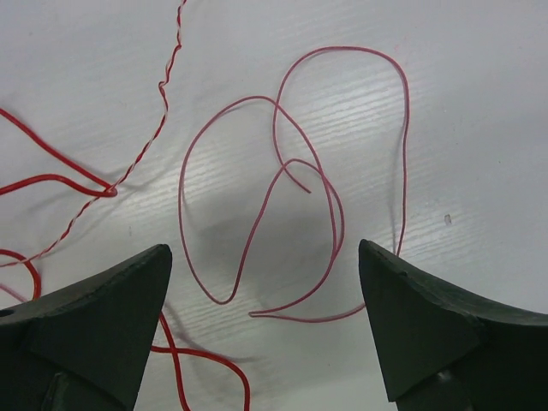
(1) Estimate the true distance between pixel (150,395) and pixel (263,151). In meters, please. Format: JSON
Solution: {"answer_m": 0.148}
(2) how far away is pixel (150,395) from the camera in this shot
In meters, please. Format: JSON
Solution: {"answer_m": 0.187}
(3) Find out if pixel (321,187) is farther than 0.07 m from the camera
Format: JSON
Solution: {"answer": true}
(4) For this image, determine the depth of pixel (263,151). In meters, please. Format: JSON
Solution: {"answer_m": 0.170}
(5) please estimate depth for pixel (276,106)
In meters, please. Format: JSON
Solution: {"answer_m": 0.168}
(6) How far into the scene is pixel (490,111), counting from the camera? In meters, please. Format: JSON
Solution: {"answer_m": 0.166}
